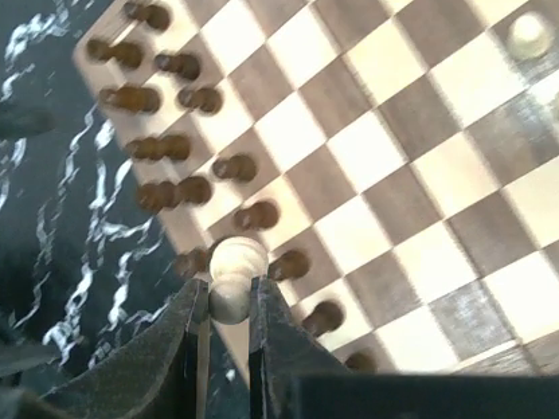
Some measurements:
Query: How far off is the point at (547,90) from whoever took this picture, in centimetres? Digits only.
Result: 24.5
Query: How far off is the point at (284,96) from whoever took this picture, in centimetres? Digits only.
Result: 29.9
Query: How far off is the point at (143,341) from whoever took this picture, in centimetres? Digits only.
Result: 10.0
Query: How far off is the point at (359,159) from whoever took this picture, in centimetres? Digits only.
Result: 28.4
